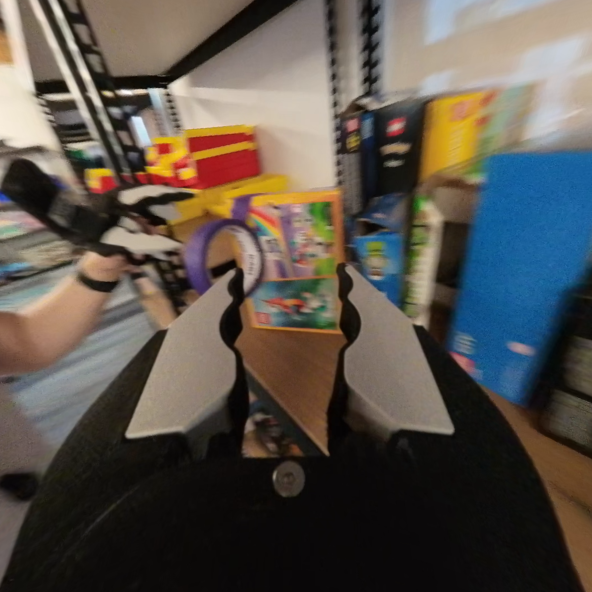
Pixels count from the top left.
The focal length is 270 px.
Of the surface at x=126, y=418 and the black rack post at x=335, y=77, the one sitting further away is the black rack post at x=335, y=77.
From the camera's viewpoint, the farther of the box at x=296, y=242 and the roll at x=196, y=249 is the box.
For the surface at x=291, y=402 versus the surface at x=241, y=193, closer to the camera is the surface at x=291, y=402.
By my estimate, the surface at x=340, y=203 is 0.289 meters from the camera.
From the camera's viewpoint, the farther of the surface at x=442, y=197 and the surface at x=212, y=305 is the surface at x=442, y=197.
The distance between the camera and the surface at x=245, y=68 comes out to 0.985 meters.
